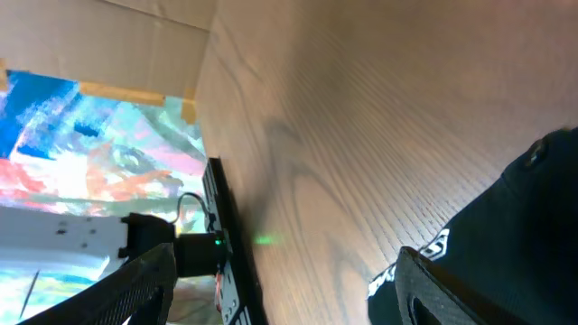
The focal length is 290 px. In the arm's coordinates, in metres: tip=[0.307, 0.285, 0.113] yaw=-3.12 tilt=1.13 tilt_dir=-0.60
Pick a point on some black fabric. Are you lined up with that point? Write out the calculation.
Black fabric: at (510, 256)
Spot straight below the gripper: (449, 246)
Error right in the picture ≈ 0.027 m
Error up in the picture ≈ 0.000 m
Picture right, in the arm's axes = (cos(yaw), sin(yaw)) = (cos(-3.12), sin(-3.12)) = (-1.000, -0.022)
Picture up, in the arm's axes = (-sin(yaw), cos(yaw)) = (0.022, -1.000)
Move = error right · picture right + error up · picture up = 0.027 · (-1.000, -0.022) + 0.000 · (0.022, -1.000) = (-0.027, -0.001) m
Target = tip + move = (0.307, 0.285) + (-0.027, -0.001) = (0.280, 0.284) m
Length of the move = √((-0.027)² + (-0.001)²) = 0.027 m
Lined up (within 0.02 m)? 0.027 ≥ 0.02, so no
